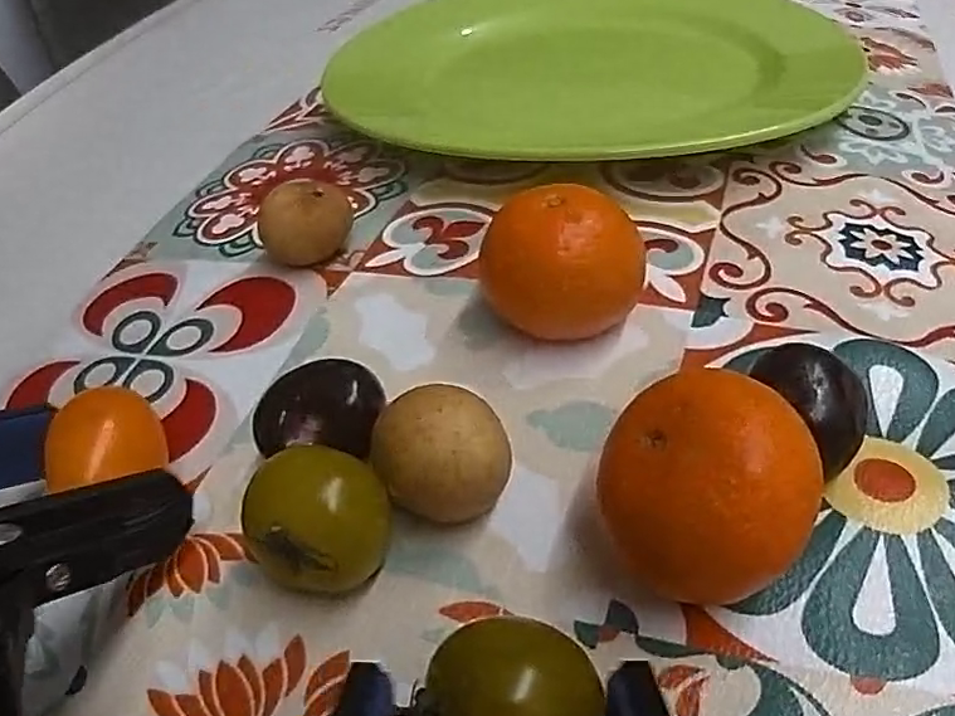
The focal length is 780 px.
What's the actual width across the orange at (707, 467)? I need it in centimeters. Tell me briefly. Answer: 3.7 cm or so.
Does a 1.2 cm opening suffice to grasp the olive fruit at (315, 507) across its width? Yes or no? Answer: No
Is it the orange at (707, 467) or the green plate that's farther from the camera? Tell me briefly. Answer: Farther: the green plate
